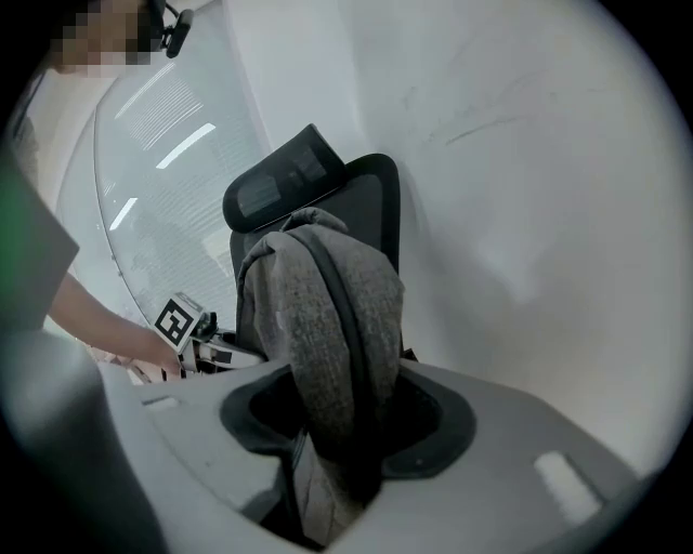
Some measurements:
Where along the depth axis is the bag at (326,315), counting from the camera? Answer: 7.7 cm
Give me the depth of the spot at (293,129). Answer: 39.7 cm
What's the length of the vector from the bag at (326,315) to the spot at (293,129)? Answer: 59.8 cm
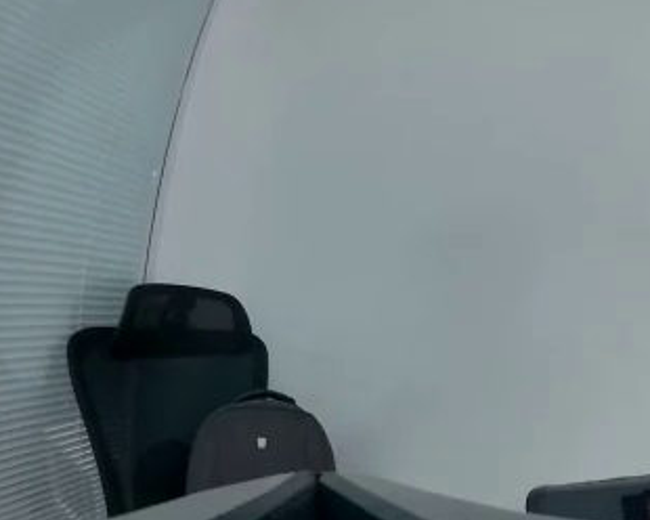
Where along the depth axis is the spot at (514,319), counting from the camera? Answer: 70.6 cm
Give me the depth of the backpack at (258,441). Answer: 62.8 cm
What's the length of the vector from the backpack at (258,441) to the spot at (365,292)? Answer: 45.5 cm
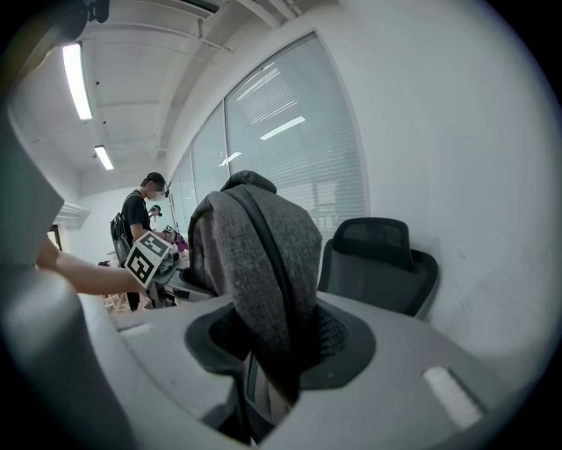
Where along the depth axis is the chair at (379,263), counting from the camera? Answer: 46.4 cm
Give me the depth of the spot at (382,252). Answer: 44.9 cm
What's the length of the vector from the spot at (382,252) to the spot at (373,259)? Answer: 5.7 cm
